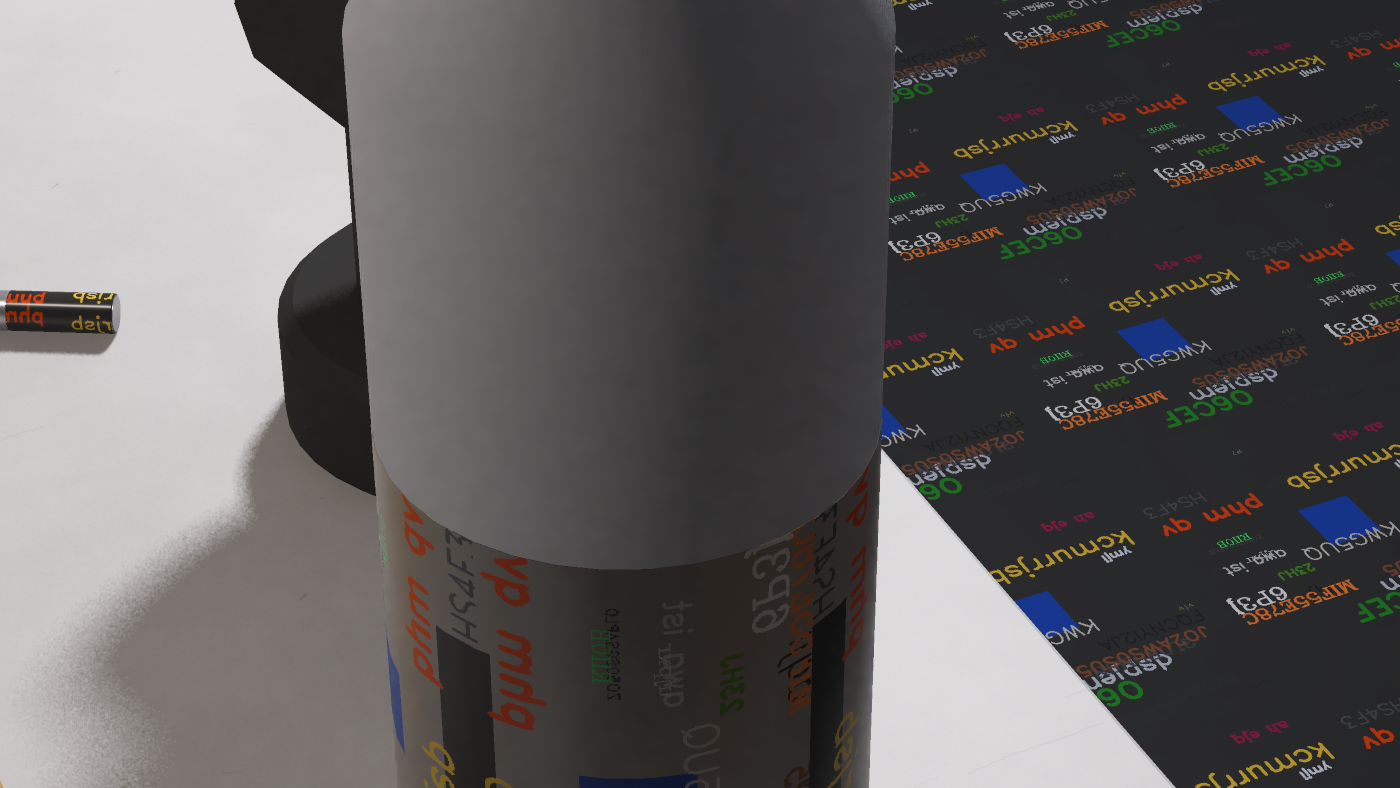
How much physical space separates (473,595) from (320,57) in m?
0.236

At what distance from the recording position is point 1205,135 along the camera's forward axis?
8.631 feet

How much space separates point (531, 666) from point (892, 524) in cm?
25.5

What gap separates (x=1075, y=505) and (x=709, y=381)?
5.724 ft

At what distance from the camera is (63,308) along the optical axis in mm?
866

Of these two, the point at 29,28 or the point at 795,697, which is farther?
the point at 29,28

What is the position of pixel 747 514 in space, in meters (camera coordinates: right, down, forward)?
(0.008, 0.020, 0.548)

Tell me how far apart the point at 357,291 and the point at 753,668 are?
27.6 cm

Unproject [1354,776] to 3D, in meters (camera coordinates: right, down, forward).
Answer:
(0.395, 0.231, 2.039)

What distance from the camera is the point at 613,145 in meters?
0.502

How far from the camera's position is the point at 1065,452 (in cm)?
230.1

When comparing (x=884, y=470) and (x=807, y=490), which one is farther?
(x=884, y=470)

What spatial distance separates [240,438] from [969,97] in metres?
1.887

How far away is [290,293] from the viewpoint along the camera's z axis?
2.711 ft

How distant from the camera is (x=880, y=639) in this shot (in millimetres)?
773

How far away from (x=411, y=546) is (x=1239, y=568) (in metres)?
1.681

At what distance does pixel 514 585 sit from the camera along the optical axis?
55.5cm

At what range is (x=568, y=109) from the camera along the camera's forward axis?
1.647 feet

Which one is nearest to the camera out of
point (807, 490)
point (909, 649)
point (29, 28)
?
point (807, 490)

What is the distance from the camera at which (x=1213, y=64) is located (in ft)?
8.917

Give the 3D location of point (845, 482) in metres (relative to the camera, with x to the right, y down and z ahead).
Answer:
(0.024, 0.015, 0.563)

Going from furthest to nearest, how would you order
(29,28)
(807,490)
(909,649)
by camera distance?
1. (29,28)
2. (909,649)
3. (807,490)
